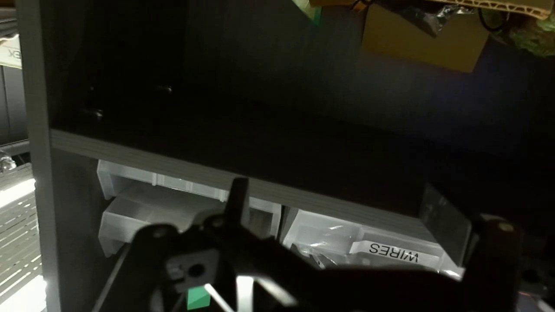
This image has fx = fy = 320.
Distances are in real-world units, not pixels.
The vector from pixel (x=183, y=134) to pixel (x=386, y=253) has a length of 29.9 centimeters.
A straight line from pixel (x=48, y=183) to pixel (x=219, y=120) would be 24.1 centimeters long.
The estimated depth of pixel (x=48, y=183) from the camera is 38.1 centimeters.
Pixel (x=326, y=167) has a depth from the camera of 41.4 centimeters.
